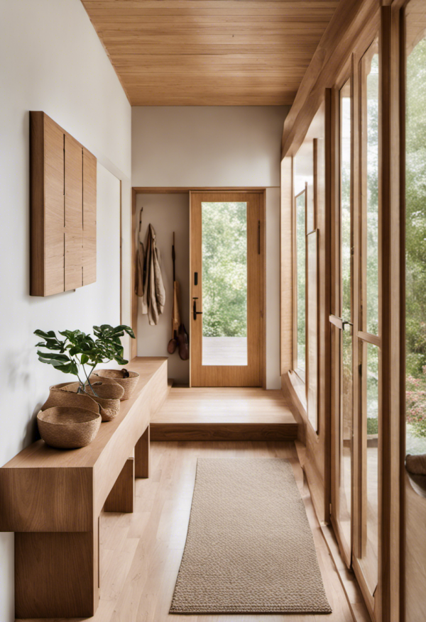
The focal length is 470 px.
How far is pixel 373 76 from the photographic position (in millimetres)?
1686

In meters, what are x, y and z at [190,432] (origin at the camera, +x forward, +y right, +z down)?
(3.60, -0.17, 0.93)

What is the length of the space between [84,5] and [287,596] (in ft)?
10.4

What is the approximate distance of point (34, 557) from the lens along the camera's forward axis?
1761 mm

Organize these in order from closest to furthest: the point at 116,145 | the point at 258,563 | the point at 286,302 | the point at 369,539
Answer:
1. the point at 369,539
2. the point at 258,563
3. the point at 116,145
4. the point at 286,302

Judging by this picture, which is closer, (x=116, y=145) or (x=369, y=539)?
(x=369, y=539)

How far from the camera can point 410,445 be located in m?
1.29

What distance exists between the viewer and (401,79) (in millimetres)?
1348

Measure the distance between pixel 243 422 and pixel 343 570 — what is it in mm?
1652

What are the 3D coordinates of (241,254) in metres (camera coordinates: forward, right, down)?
(4.65, 0.28, -0.55)

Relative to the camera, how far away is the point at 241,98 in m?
4.18

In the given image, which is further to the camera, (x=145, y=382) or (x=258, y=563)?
(x=145, y=382)

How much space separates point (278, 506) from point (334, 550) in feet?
1.62

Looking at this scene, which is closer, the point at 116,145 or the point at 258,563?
the point at 258,563

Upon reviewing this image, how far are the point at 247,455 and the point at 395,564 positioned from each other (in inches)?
79.7

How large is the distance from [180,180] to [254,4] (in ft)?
6.06

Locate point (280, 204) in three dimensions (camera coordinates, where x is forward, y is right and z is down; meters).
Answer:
(4.43, 0.63, -1.00)

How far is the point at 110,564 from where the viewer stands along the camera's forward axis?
2092 millimetres

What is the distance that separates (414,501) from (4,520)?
133 centimetres

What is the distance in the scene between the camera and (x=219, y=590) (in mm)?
1909

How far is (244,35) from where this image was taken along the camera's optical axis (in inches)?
120

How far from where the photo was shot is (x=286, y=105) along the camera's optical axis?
171 inches

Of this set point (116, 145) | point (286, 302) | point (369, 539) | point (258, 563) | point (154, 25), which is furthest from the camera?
point (286, 302)
